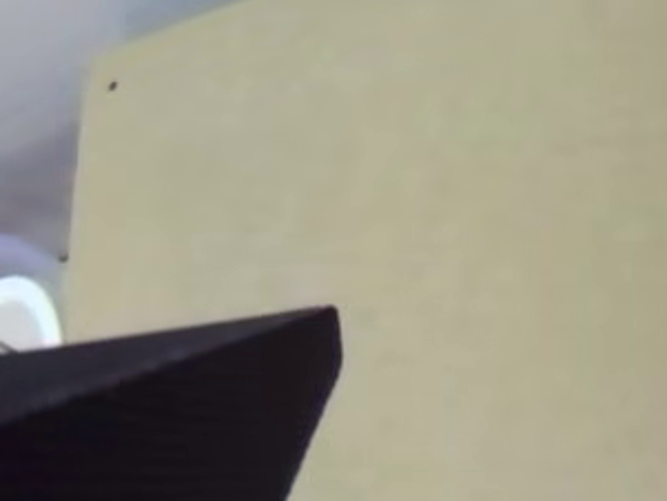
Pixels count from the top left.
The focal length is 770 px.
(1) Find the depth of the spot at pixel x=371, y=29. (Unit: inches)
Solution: Approximately 15.0in.
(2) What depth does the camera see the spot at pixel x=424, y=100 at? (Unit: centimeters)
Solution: It's roughly 35.3cm from the lens.
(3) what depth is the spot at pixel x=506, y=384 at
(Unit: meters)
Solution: Roughly 0.297m.
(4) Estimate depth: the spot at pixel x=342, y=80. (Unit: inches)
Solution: 14.9in from the camera.
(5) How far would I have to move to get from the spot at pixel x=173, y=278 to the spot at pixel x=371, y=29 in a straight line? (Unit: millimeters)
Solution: Approximately 162mm.
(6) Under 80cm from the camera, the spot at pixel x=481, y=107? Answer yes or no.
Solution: Yes.
